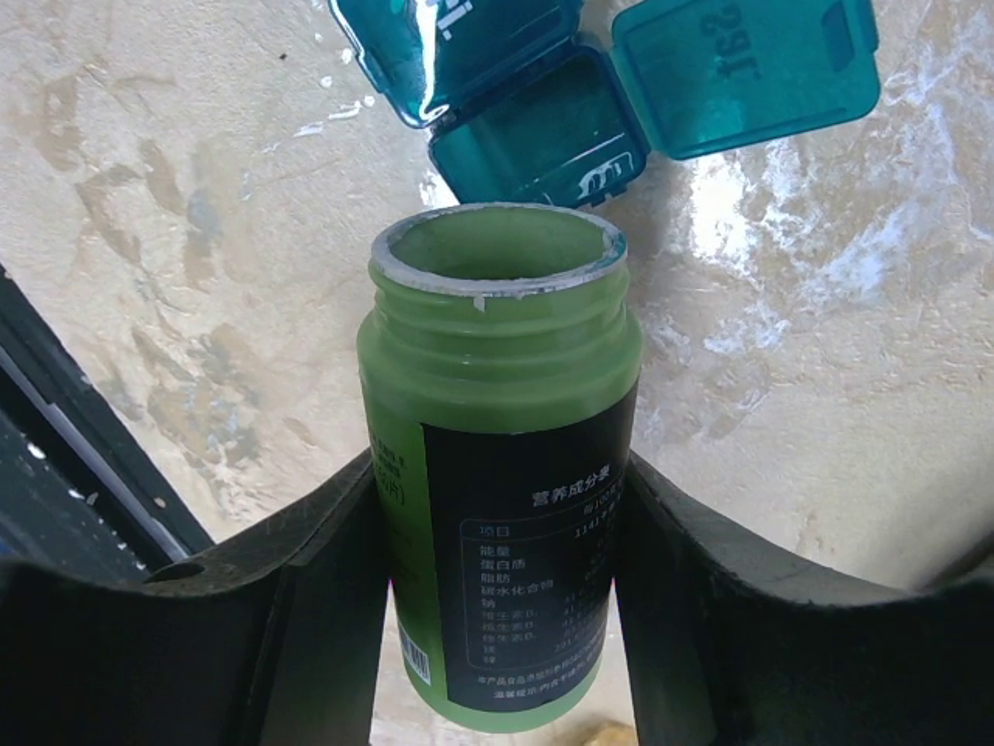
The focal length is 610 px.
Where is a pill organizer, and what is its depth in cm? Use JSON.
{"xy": [539, 115], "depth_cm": 11.5}
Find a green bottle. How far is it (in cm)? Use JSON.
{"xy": [502, 338], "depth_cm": 8.5}
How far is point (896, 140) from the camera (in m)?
0.130
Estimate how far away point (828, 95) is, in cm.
9.0
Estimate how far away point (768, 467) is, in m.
0.194
